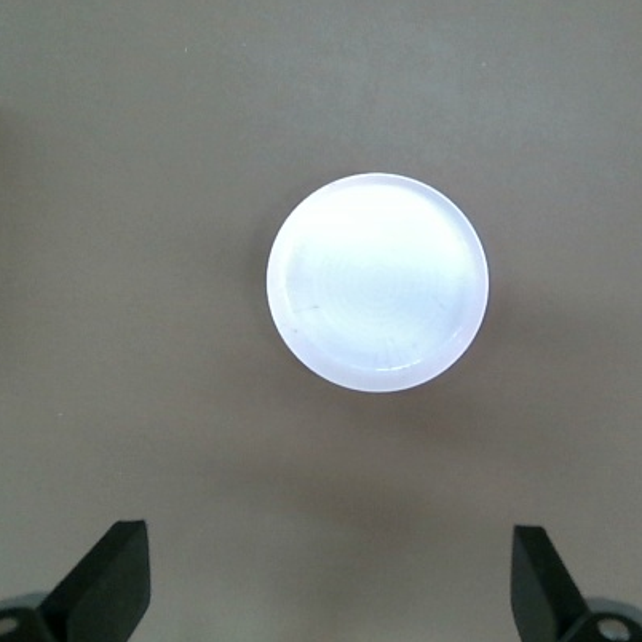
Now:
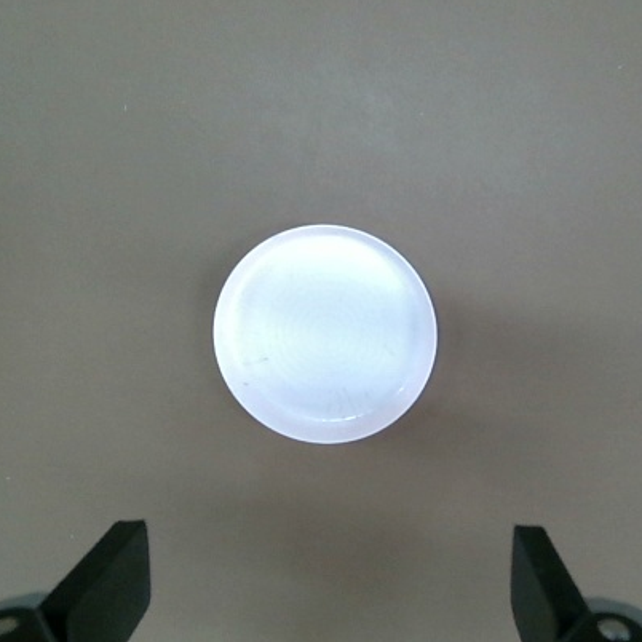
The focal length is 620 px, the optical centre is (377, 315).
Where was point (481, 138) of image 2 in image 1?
[543, 90]
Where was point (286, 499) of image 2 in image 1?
[330, 445]
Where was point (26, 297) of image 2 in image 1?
[82, 238]
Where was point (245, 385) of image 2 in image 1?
[294, 332]
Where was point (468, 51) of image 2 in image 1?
[534, 1]
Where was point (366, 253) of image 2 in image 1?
[421, 203]
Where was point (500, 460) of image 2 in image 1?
[543, 416]
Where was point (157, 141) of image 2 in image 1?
[216, 84]
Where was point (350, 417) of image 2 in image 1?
[397, 367]
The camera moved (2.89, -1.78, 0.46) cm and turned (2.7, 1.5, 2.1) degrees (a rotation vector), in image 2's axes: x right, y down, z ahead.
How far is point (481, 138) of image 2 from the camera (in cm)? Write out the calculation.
In image 1: (543, 90)
Lens distortion: small
Without the rotation = (543, 90) rotated by (-2.7, -1.5, -2.1) degrees = (516, 118)
Parallax in x = 516 − 481 = 35 px
Pixels from centre = 516 − 377 = 139 px
Depth = (focal length × move right − pixels from centre × move ahead) / parallax = (620 × 2.89 − 139 × 0.46) / 35 = (1791.8 − 63.94) / 35 = 1727.86 / 35 = 49.4 cm
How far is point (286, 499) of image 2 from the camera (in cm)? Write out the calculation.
In image 1: (330, 445)
Lens distortion: small
Without the rotation = (330, 445) rotated by (-2.7, -1.5, -2.1) degrees = (318, 478)
Parallax in x = 318 − 286 = 32 px
Pixels from centre = 318 − 377 = -59 px
Depth = (focal length × move right − pixels from centre × move ahead) / parallax = (620 × 2.89 − (-59) × 0.46) / 32 = (1791.8 − (-27.14)) / 32 = 1818.94 / 32 = 56.8 cm
